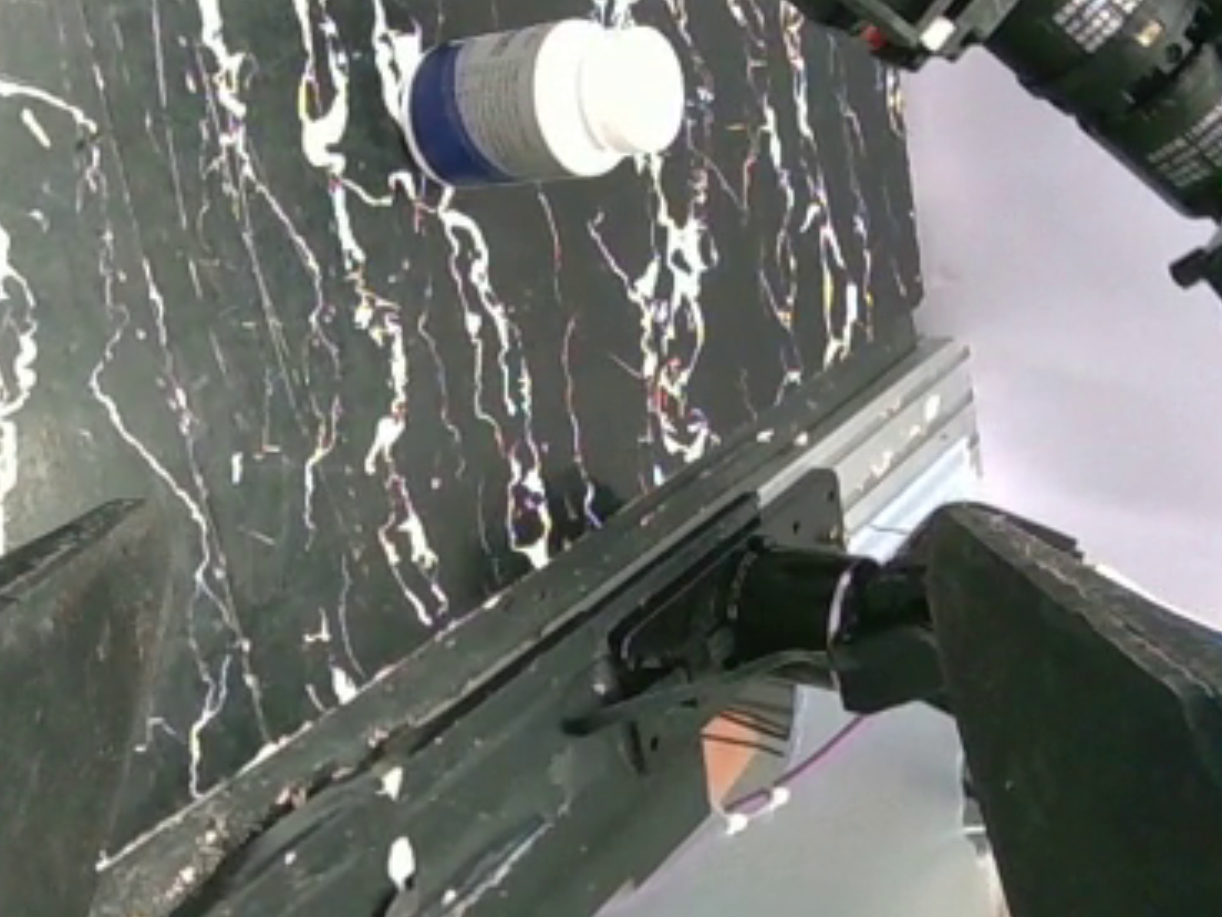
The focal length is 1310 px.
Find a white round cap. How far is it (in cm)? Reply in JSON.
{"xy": [635, 68], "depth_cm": 40.0}
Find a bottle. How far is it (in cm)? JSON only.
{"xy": [576, 98], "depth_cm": 40.0}
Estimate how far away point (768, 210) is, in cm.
64.2
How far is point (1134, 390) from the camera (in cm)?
77.8
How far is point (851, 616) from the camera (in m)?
0.55
